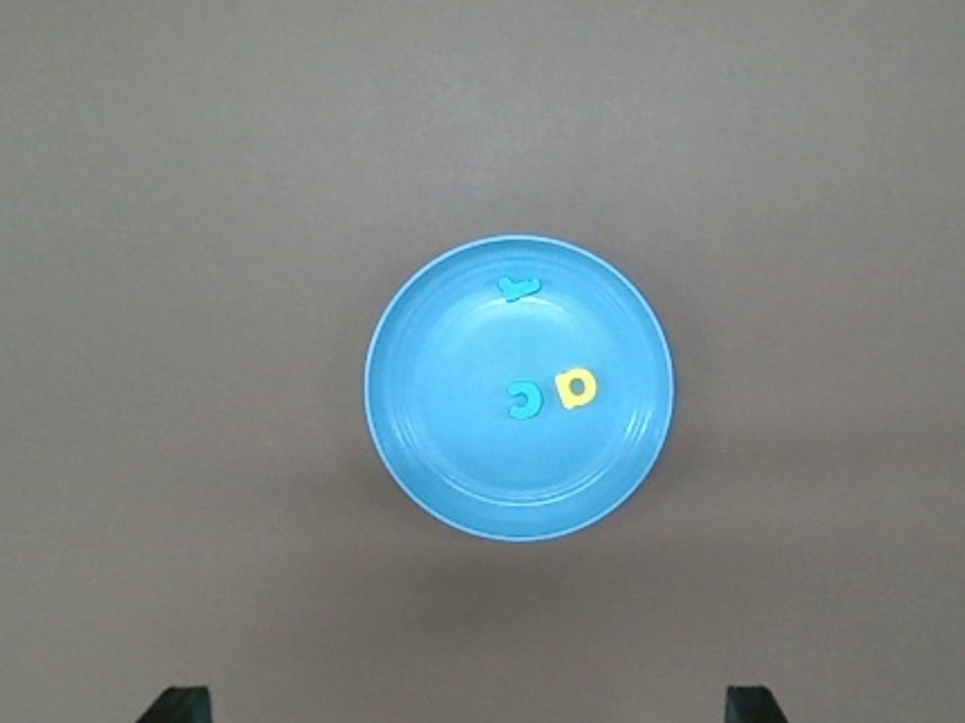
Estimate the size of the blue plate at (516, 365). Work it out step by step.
Real size ≈ 19.7 cm
Opposite edges: (411, 496), (626, 281)
Size in the image = √((626 − 411)² + (496 − 281)²) = 304 px
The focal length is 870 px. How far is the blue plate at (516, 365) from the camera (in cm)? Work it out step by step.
Depth = focal length × real size / size in the image = 870 × 19.7 / 304 = 56.4 cm
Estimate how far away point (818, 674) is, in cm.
60.3
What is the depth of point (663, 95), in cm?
55.2
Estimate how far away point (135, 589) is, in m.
0.598
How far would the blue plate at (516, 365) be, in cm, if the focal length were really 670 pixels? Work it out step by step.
Depth = focal length × real size / size in the image = 670 × 19.7 / 304 = 43.4 cm
